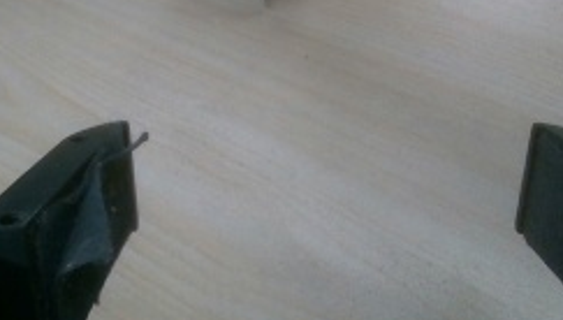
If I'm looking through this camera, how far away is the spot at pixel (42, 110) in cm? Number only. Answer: 17.4
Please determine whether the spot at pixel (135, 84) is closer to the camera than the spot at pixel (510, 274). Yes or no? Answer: no
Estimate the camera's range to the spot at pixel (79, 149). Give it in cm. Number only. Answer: 7.9
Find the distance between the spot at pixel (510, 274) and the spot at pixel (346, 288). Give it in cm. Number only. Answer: 4.0
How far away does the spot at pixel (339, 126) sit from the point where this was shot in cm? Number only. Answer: 15.5
